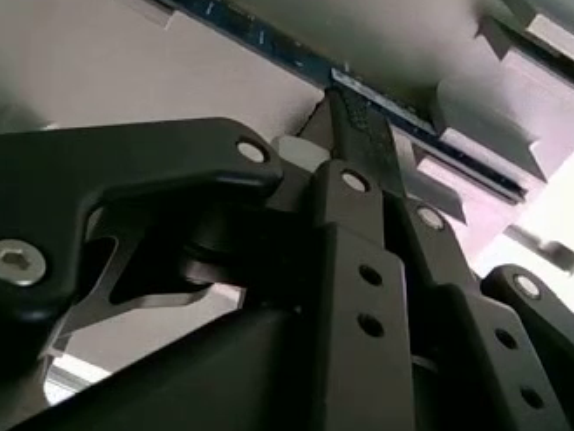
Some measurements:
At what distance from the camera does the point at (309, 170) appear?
I'd estimate 0.132 m.
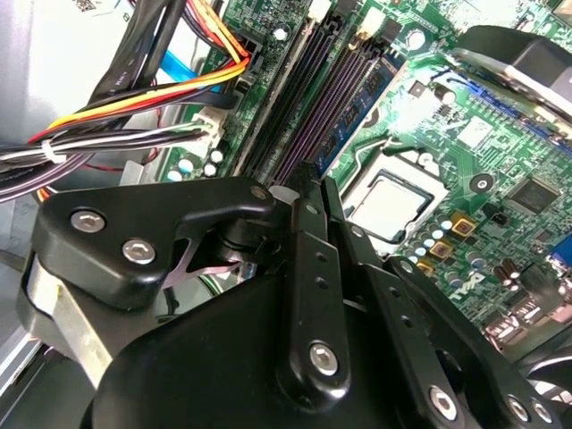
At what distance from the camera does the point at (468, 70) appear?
I'd estimate 0.142 m.
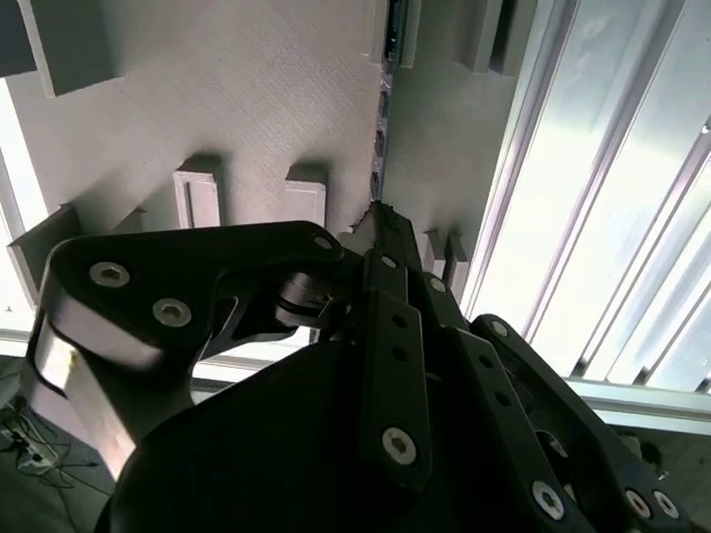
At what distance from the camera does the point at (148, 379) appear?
I'd estimate 0.073 m.
